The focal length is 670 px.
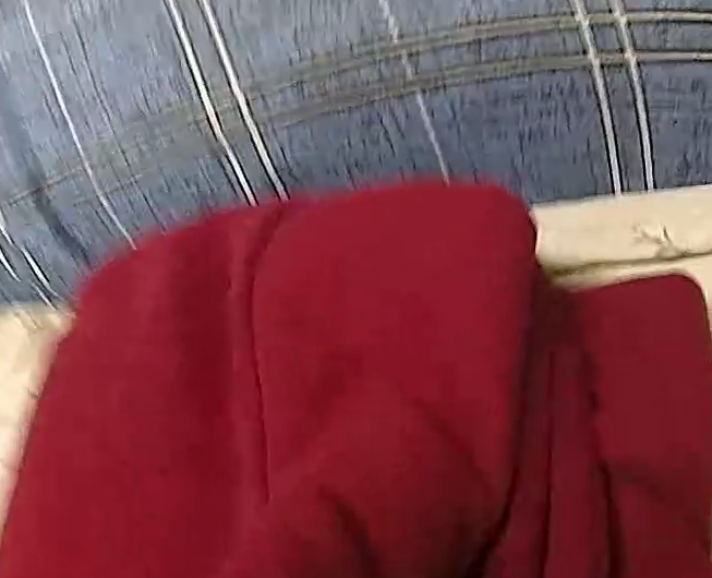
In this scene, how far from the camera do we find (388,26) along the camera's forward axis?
25.3cm

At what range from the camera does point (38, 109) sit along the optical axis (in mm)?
294

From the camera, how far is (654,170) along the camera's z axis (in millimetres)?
256

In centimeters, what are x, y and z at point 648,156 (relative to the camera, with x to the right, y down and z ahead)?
(11.9, -6.0, 25.3)

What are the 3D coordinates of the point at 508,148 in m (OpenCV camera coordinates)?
(0.062, -0.059, 0.266)

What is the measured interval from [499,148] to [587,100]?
1.65 inches

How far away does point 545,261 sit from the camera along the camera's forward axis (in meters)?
0.251

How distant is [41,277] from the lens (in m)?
0.332

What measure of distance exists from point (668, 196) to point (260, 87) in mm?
169

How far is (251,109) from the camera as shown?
0.278 metres

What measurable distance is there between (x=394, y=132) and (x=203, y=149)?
8.3 centimetres

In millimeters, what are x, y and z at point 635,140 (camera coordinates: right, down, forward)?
(112, -65, 251)

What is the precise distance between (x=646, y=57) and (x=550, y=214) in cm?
7.7

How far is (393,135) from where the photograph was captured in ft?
0.894

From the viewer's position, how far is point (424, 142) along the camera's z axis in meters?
0.271

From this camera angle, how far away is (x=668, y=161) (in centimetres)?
25.2
